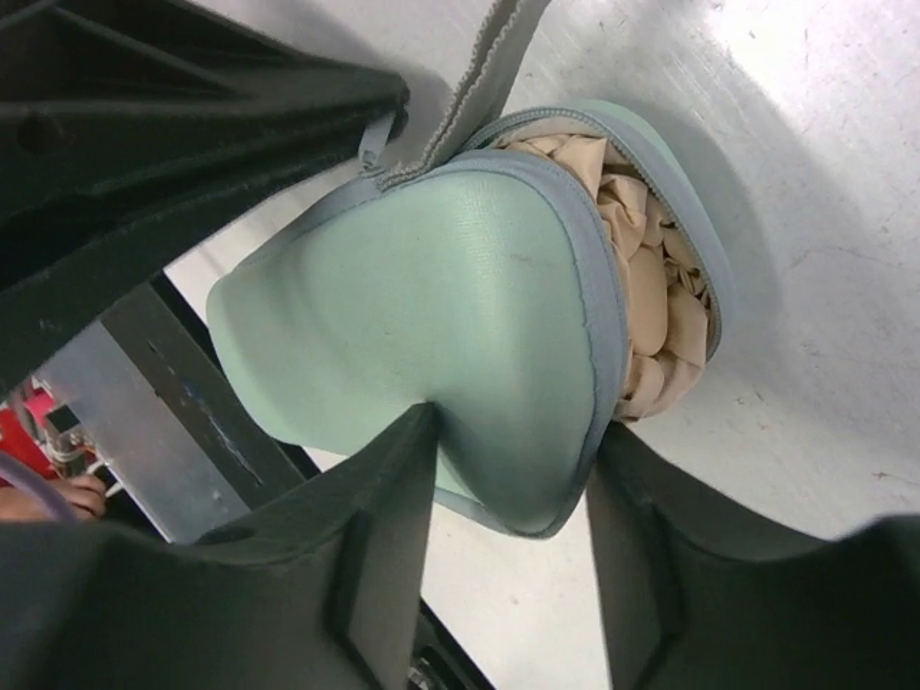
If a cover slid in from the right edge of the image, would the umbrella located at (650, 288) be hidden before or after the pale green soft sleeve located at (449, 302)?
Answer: before
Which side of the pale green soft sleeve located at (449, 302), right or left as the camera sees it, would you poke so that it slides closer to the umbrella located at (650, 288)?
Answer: left
